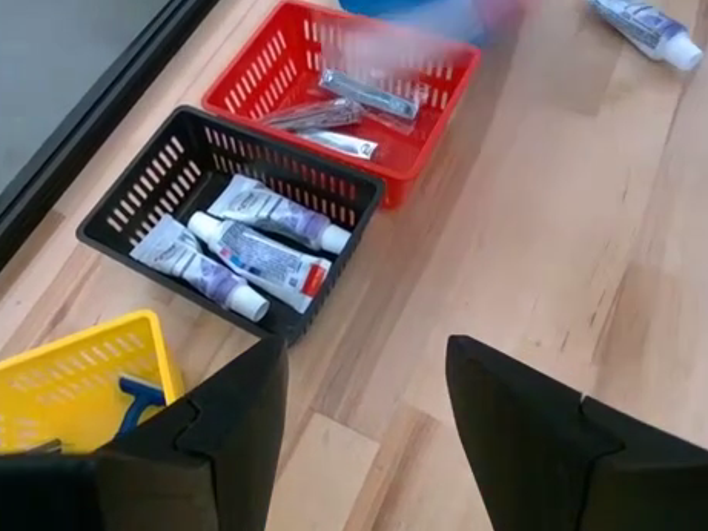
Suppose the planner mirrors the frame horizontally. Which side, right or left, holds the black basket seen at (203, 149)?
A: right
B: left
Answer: A
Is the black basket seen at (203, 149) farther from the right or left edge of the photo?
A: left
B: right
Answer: B
